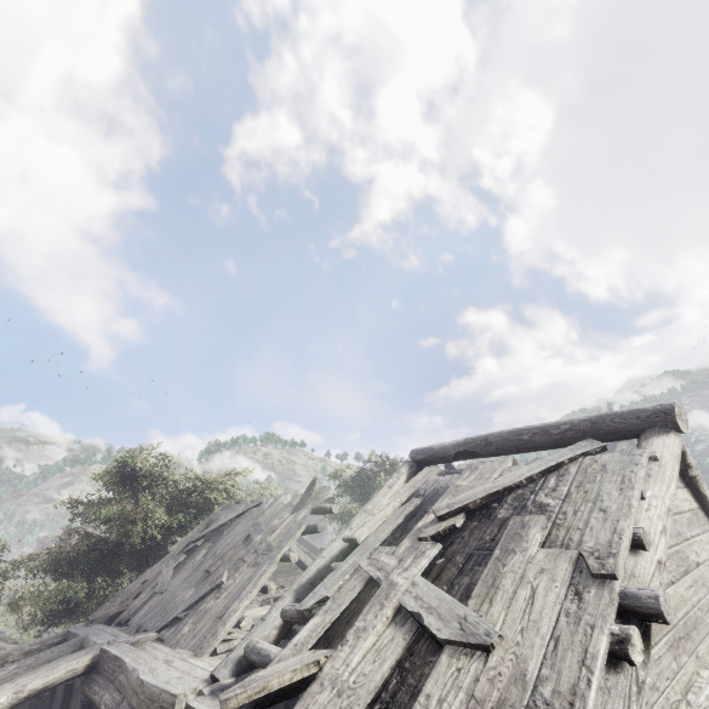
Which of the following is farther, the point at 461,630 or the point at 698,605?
the point at 698,605

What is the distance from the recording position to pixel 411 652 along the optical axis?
3.33 m

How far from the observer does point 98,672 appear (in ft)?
23.9

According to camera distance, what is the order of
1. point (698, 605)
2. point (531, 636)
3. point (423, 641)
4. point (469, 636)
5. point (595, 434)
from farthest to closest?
point (595, 434), point (698, 605), point (423, 641), point (469, 636), point (531, 636)

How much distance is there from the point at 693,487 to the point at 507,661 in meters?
4.52

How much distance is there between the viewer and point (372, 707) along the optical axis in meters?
2.98

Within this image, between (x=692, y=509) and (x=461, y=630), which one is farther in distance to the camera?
(x=692, y=509)

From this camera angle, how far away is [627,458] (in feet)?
15.2

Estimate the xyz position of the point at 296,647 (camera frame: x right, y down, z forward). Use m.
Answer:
(-0.62, 3.18, 4.09)

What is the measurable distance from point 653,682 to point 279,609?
4.63 meters

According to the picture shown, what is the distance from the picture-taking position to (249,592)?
296 inches

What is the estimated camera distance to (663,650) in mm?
3191

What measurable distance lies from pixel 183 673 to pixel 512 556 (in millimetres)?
5531

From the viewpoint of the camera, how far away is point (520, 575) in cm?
351

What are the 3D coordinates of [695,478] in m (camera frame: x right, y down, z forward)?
(4.78, 1.77, 5.29)

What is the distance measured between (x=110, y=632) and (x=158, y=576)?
244 centimetres

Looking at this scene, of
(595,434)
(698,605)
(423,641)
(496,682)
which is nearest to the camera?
(496,682)

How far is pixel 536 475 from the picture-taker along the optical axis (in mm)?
5179

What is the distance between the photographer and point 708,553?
505 cm

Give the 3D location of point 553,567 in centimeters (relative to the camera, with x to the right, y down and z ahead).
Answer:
(181, 197, 343)

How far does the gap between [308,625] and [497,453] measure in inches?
170

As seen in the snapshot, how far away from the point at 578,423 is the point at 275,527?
750cm
